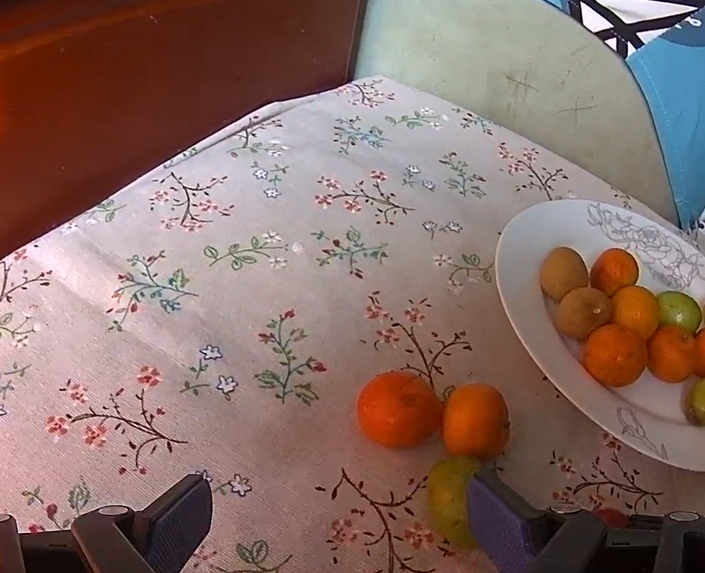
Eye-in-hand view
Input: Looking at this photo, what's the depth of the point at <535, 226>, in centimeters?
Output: 32.1 centimeters.
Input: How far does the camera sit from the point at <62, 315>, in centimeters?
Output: 23.6 centimeters.
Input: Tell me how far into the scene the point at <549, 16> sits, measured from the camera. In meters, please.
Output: 0.363 meters.
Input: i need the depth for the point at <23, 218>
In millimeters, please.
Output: 266 millimeters.
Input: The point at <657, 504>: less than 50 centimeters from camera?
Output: Yes.
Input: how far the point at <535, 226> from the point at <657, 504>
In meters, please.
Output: 0.178 meters.
